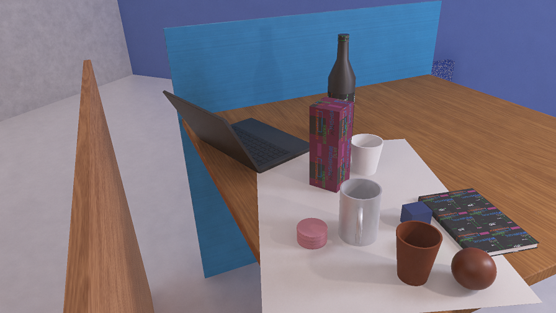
[INFO] distance camera to the cylinder at (311,233): 73 centimetres
[INFO] the block at (416,212) depth estimate: 76 centimetres
[INFO] farther from camera (the box at (330,143) vs the mug at (359,211)): the box
[INFO] d(the box at (330,143), the cylinder at (311,233)): 22 centimetres
[INFO] range the block at (416,212) to the mug at (359,211): 15 centimetres
[INFO] depth of the surface at (39,231): 203 centimetres
[INFO] camera depth of the surface at (194,43): 127 centimetres
[INFO] measured depth of the surface at (365,99): 146 centimetres
